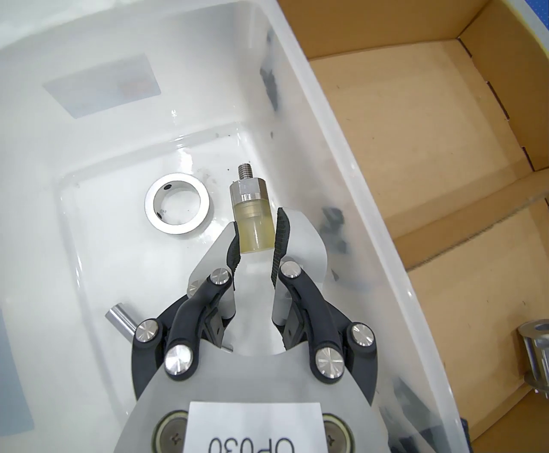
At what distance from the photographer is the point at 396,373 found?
0.101 metres

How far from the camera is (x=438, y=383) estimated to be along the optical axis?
0.080 m

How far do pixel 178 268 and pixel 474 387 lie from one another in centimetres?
29.3

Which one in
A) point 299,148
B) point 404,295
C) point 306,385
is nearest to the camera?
point 306,385

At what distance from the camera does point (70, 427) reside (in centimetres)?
14.0

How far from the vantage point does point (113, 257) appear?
0.532ft

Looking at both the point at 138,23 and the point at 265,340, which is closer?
the point at 138,23

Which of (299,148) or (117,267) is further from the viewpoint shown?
(117,267)

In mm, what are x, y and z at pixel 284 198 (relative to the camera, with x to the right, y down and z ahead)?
(17, -19, 172)

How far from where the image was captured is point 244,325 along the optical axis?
161 millimetres

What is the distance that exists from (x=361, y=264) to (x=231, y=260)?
0.065 m

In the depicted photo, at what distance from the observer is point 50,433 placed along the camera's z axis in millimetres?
137

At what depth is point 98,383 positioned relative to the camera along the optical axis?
14.7 cm

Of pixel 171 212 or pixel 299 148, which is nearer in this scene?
pixel 299 148

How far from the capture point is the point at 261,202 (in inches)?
4.94

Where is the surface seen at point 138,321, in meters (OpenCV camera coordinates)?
(-0.093, 0.074, 0.156)

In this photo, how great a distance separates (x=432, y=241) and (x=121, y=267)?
0.233 m

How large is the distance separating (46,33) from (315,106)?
12.9 cm

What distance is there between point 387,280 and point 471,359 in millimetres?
201

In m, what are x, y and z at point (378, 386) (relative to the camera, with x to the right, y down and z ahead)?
(0.072, 0.102, 0.123)

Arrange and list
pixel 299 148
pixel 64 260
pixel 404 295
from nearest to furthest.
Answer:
pixel 404 295 → pixel 299 148 → pixel 64 260

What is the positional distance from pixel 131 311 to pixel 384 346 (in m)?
0.170

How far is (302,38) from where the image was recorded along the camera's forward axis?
0.185m
